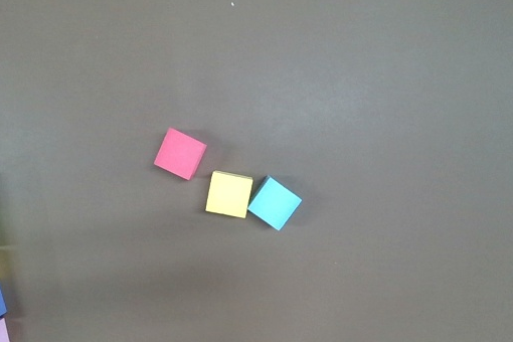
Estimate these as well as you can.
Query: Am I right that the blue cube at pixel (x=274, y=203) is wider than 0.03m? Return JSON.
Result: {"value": true}
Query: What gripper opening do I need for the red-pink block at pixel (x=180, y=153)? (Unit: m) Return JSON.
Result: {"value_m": 0.060}
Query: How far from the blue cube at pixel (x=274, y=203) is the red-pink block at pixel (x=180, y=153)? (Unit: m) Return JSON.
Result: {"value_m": 0.160}
